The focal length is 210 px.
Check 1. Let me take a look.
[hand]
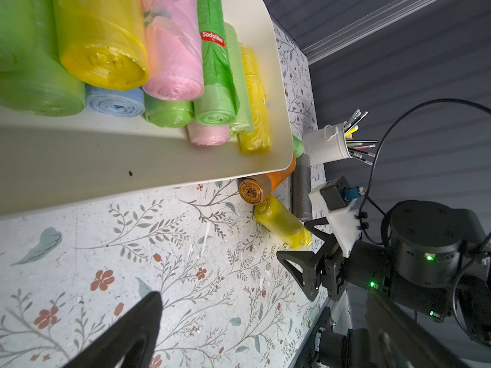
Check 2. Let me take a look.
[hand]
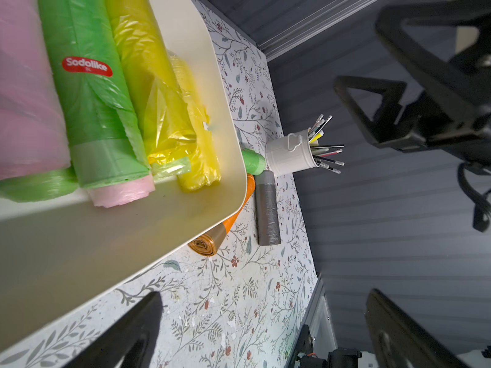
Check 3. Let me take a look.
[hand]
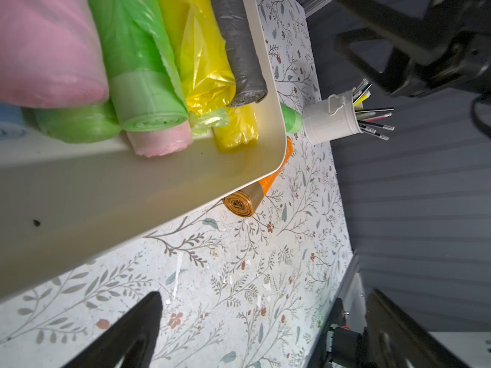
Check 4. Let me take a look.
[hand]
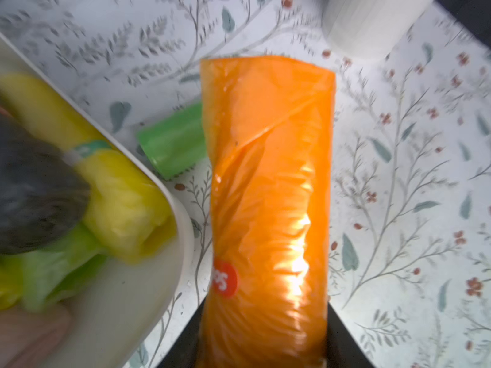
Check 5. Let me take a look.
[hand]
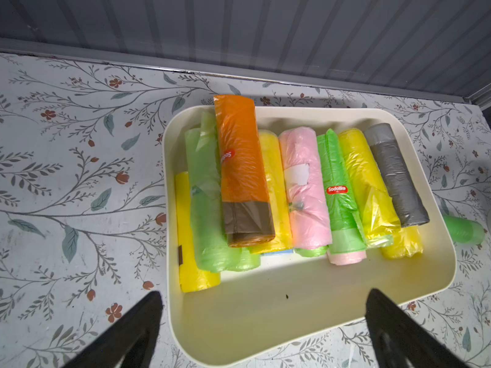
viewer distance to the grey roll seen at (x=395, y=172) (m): 0.270
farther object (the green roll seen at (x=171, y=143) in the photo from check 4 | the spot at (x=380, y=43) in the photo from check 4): spot at (x=380, y=43) in the photo from check 4
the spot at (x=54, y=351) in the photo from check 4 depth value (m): 0.162
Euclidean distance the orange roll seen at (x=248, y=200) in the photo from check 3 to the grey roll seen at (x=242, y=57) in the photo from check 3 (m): 0.139
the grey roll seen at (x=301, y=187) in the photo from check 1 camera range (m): 0.456
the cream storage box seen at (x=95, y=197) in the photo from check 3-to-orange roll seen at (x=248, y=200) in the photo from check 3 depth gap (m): 0.071
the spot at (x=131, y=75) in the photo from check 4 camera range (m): 0.211
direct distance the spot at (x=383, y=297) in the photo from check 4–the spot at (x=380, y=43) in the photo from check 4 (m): 0.237
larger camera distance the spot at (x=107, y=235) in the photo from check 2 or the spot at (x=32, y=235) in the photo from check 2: spot at (x=107, y=235) in the photo from check 2
